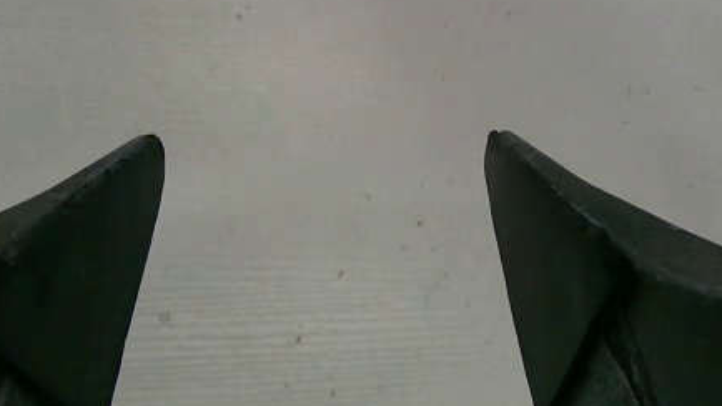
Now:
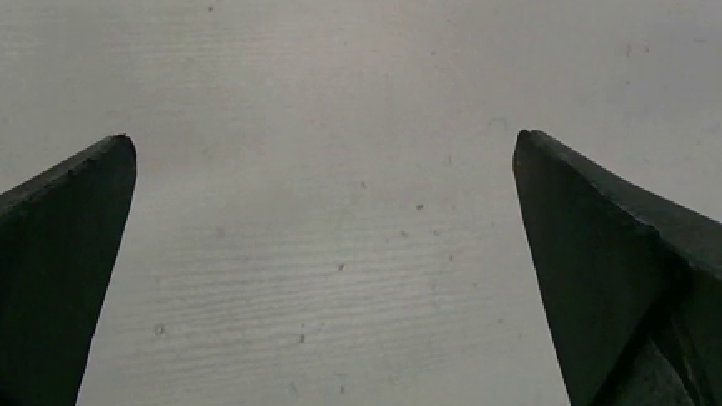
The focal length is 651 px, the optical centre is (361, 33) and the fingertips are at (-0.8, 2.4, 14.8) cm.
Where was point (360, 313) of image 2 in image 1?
[355, 320]
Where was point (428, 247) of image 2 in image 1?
[425, 262]
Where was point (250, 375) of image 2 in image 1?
[246, 369]
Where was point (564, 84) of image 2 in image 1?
[566, 119]
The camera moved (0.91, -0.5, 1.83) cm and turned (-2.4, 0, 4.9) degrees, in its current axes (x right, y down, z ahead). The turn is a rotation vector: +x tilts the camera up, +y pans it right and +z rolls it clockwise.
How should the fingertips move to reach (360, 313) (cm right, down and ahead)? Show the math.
Match in image 1: (355, 320)
Lens distortion: small
Without the rotation = (355, 320) rotated by (2.4, 0, -4.9) degrees = (378, 288)
Parallax in y = 288 − 313 = -25 px
Pixels from centre = 288 − 33 = 255 px
Depth = (focal length × move down − pixels from centre × move ahead) / parallax = (651 × (-0.5) − 255 × 1.83) / (-25) = (-325.5 − 466.65) / (-25) = -792.15 / (-25) = 31.7 cm
Right of the camera = (x − centre x) × depth / focal length = (360 − 361) × 31.7 / 651 = 0.0 cm
Down from the camera = (y − centre y) × depth / focal length = (313 − 33) × 31.7 / 651 = 13.6 cm
Offset = (right, down, depth) − fingertips = (0.0, 13.6, 31.7) − (-0.8, 2.4, 14.8) = (0.8, 11.2, 16.9) cm
Between the fingers? no
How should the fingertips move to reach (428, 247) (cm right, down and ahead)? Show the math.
Match in image 1: (425, 262)
Lens distortion: small
Without the rotation = (425, 262) rotated by (2.4, 0, -4.9) degrees = (442, 226)
Parallax in y = 226 − 247 = -21 px
Pixels from centre = 226 − 33 = 193 px
Depth = (focal length × move down − pixels from centre × move ahead) / parallax = (651 × (-0.5) − 193 × 1.83) / (-21) = (-325.5 − 353.19) / (-21) = -678.69 / (-21) = 32.3 cm
Right of the camera = (x − centre x) × depth / focal length = (428 − 361) × 32.3 / 651 = 3.3 cm
Down from the camera = (y − centre y) × depth / focal length = (247 − 33) × 32.3 / 651 = 10.6 cm
Offset = (right, down, depth) − fingertips = (3.3, 10.6, 32.3) − (-0.8, 2.4, 14.8) = (4.1, 8.2, 17.5) cm
Between the fingers? no
